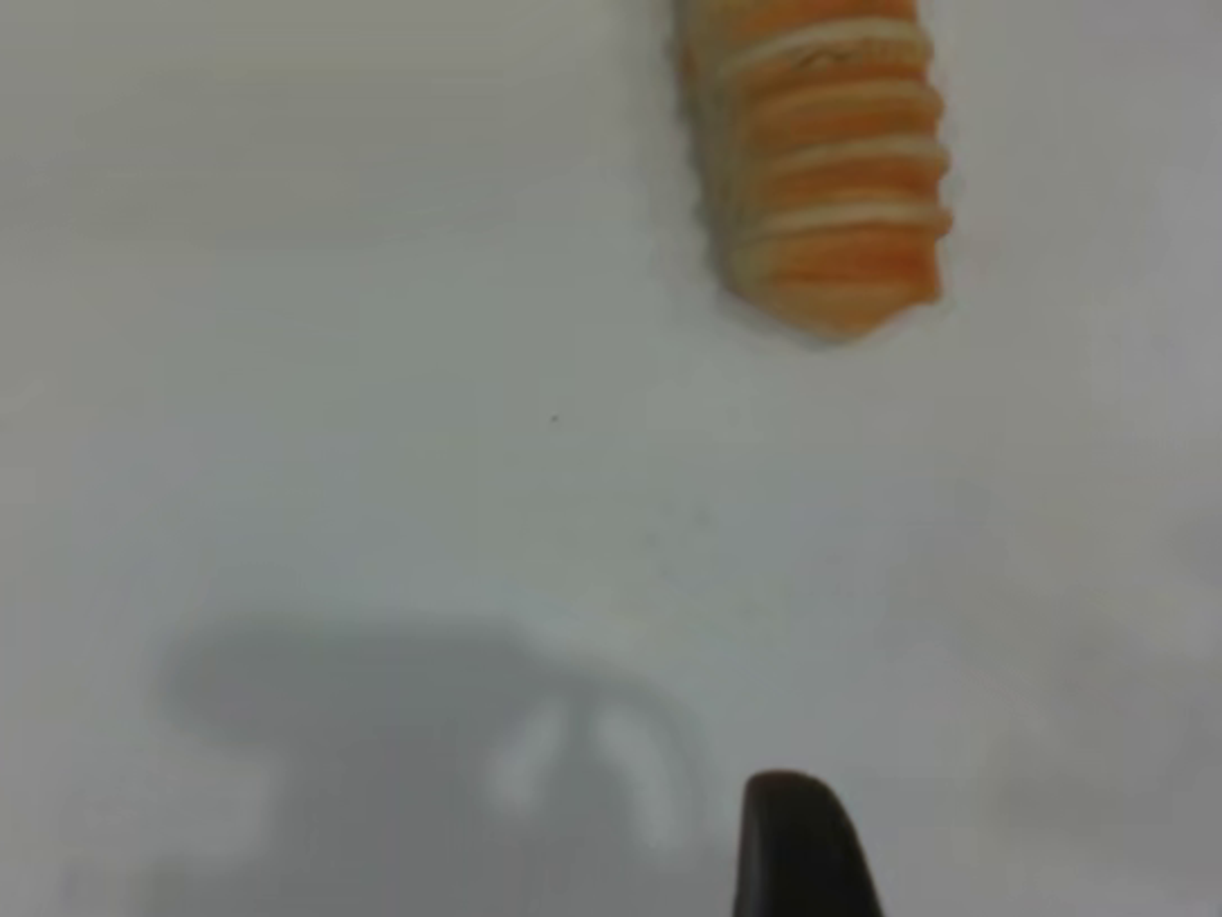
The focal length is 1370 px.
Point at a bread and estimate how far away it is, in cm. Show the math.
Location: (818, 160)
Edges: (696, 174), (947, 156)
Apparent span = √((947 − 696)² + (174 − 156)²) = 252 px
Physical span ≈ 6.9 cm
Distance from the camera = focal length × physical span / apparent span = 1370 × 6.9 / 252 = 37.5 cm
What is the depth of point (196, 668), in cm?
36.8
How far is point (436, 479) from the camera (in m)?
0.379
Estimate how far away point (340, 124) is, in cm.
38.7
